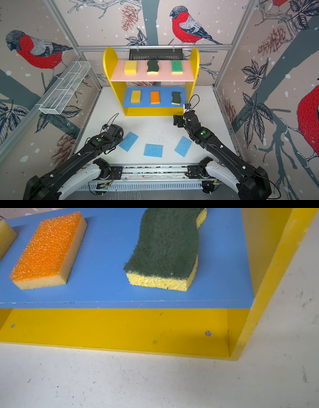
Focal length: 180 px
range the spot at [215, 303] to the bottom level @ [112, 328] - 22.0 centimetres
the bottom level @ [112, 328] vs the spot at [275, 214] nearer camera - the spot at [275, 214]
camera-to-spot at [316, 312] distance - 29.0 centimetres
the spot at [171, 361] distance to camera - 28.8 centimetres
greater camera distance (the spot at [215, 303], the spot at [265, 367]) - the spot at [265, 367]
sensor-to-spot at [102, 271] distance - 21.7 centimetres
